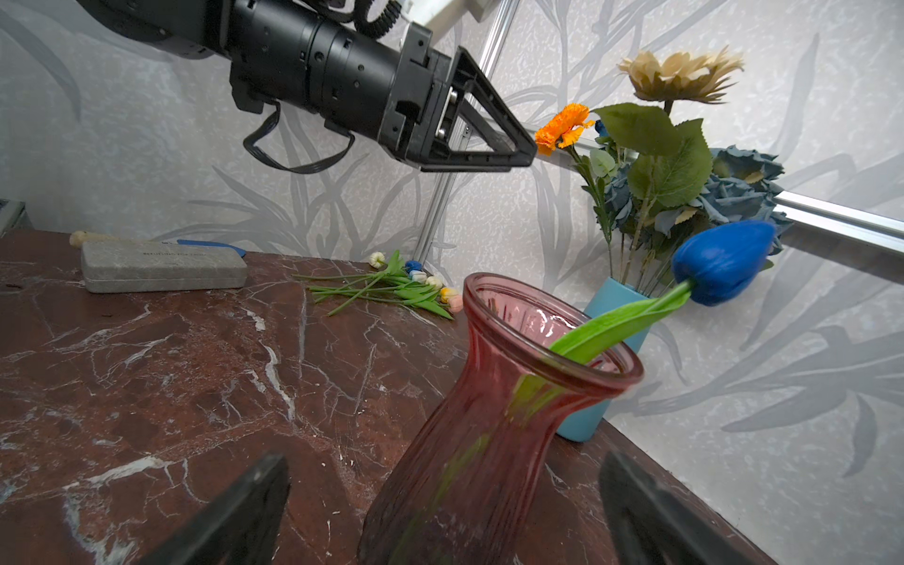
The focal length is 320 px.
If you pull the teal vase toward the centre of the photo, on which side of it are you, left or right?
Left

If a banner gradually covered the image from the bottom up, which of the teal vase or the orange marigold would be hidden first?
The teal vase

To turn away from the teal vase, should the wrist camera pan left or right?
Left

